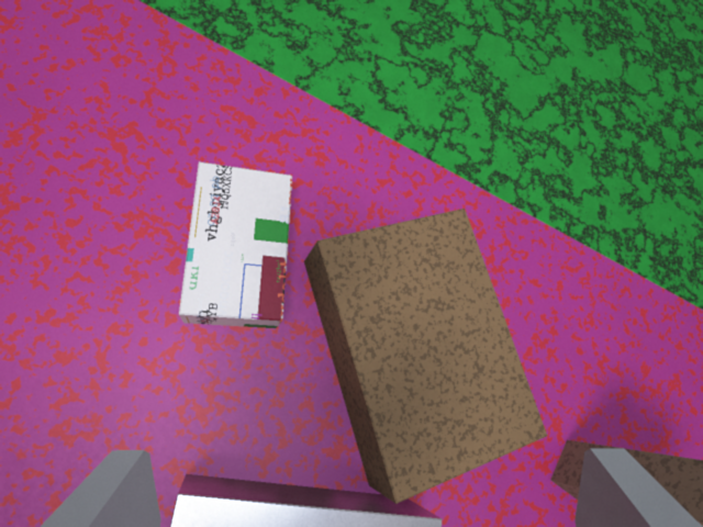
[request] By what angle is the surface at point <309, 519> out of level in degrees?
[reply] 0
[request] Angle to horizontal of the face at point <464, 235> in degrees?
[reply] 0
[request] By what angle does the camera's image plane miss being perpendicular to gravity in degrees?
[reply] 22
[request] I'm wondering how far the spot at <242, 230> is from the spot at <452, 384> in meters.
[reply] 0.130
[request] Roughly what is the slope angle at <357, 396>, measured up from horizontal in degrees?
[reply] 90
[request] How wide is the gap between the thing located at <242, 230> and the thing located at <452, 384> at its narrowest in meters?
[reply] 0.013
